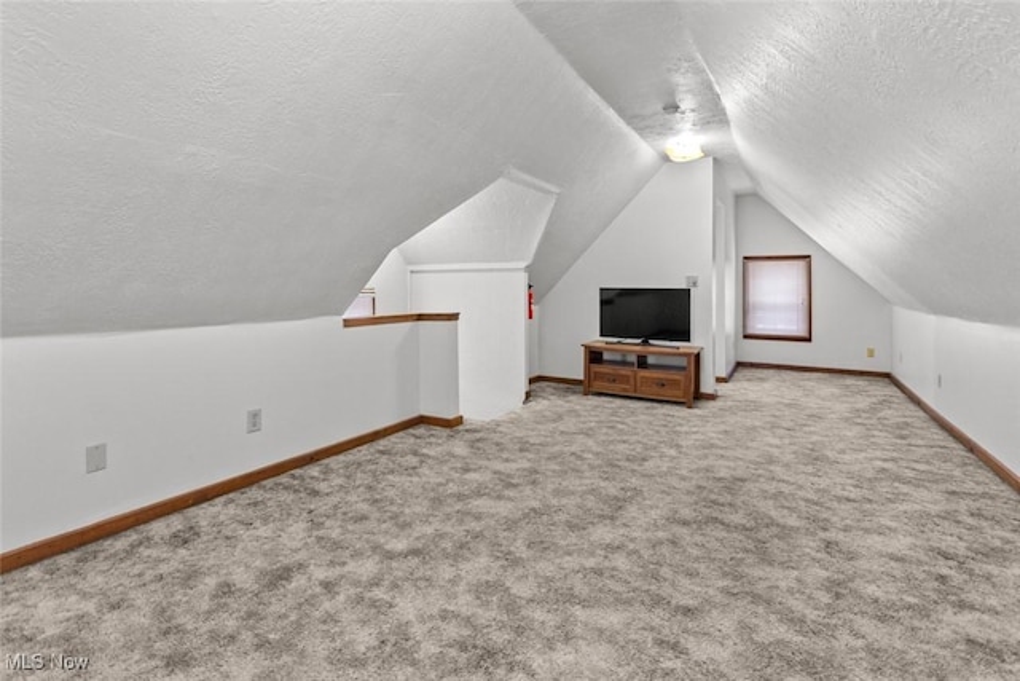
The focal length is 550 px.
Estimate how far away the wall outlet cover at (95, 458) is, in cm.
276.2
